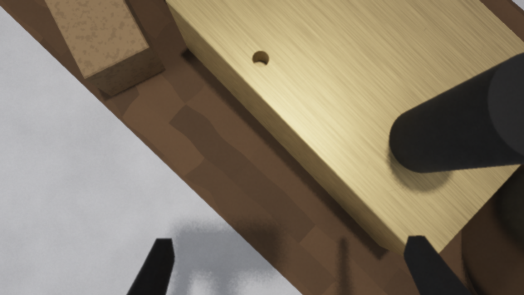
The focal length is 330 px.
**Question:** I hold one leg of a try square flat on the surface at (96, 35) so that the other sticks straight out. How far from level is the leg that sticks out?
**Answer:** 90°

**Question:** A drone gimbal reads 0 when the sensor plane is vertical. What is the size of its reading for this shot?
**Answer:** 83°

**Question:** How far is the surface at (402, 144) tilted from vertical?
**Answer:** 0°

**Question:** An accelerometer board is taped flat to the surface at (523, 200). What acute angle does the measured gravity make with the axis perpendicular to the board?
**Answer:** 89°

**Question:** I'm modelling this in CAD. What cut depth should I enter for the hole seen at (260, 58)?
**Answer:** 0.5 inches

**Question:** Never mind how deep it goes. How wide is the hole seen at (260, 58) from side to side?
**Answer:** 0.3 inches

